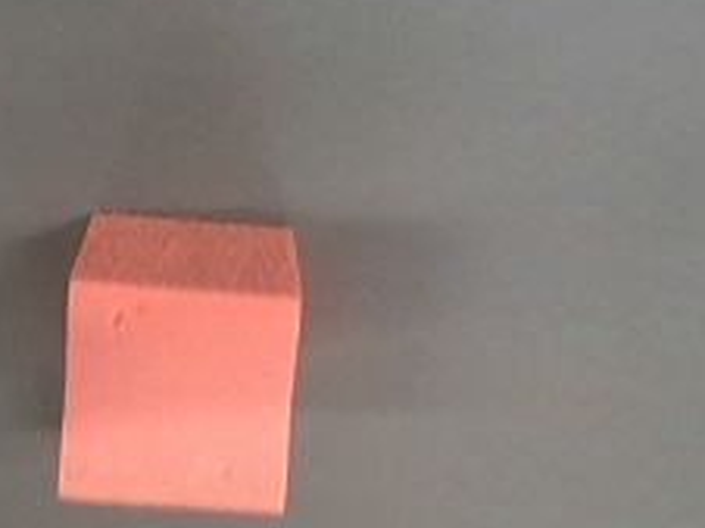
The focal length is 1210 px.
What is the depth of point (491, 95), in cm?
35.6
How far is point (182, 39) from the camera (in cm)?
34.8
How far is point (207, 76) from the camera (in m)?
0.353
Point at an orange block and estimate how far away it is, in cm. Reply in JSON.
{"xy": [182, 304], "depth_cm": 31.6}
